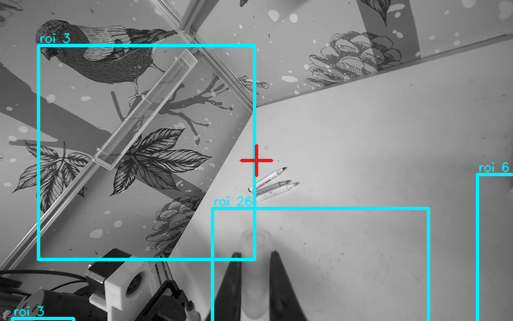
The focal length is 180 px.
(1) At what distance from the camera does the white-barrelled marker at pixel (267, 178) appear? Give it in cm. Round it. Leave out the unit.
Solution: 51
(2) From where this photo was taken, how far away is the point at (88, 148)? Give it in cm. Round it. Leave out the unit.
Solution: 58
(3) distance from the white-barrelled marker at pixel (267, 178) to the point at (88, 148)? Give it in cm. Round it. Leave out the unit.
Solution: 59
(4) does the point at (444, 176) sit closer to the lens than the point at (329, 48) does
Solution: Yes.
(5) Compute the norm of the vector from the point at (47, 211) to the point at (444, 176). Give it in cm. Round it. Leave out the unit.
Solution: 91
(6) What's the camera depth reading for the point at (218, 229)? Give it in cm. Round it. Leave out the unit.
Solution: 55
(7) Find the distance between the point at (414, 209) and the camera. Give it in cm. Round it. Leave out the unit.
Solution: 26
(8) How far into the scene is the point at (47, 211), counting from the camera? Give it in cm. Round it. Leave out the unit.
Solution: 51
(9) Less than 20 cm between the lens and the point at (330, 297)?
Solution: No.
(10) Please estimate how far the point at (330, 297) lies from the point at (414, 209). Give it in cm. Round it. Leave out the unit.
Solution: 18
